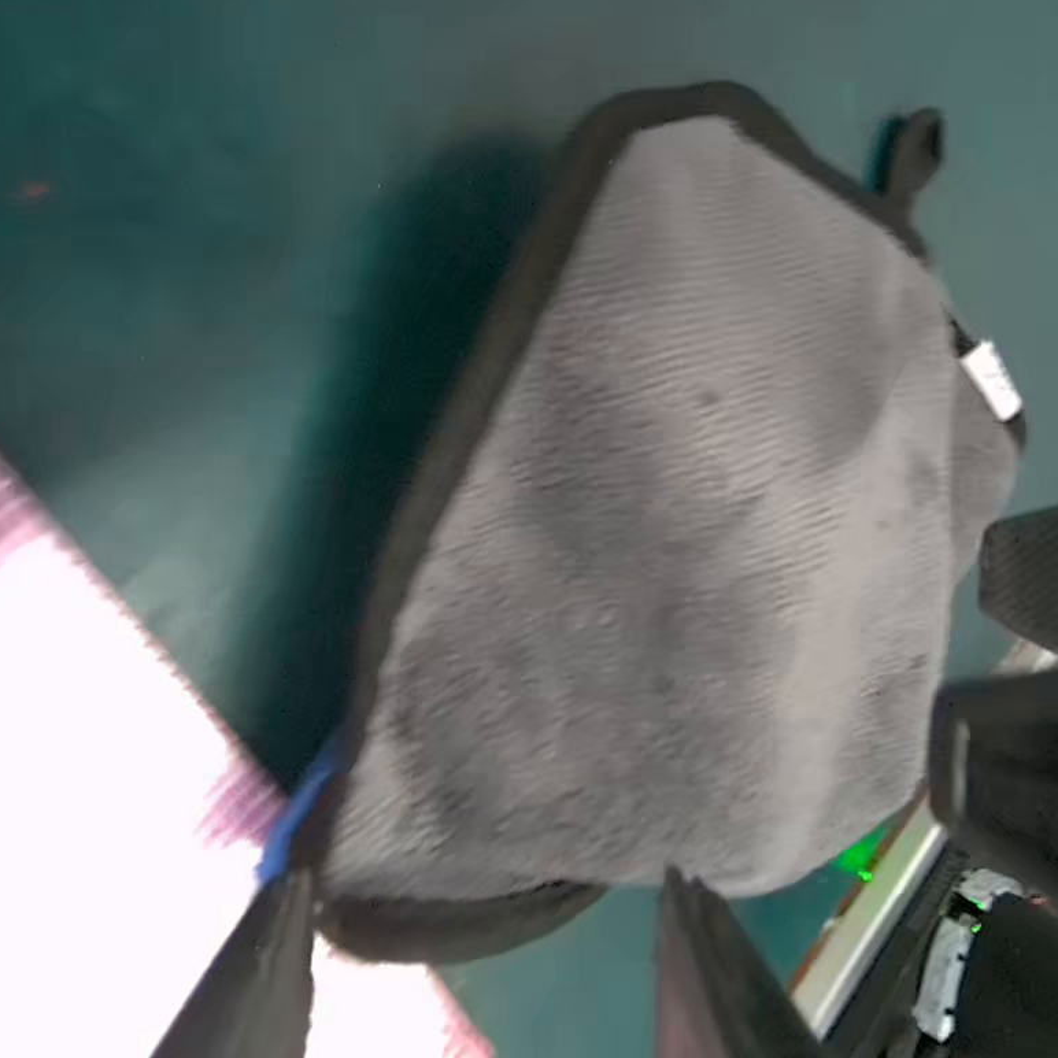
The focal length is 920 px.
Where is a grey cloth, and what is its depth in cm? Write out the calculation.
Position in the image: (651, 680)
Edges: (594, 883), (816, 166)
Apparent size = sqrt((816 - 594)^2 + (883 - 166)^2) = 751 px
True size ≈ 13.5 cm
Depth = focal length * true size / apparent size = 920 * 13.5 / 751 = 16.5 cm
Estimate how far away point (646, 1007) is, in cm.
23.1
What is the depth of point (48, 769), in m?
0.137
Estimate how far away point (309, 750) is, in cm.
16.6
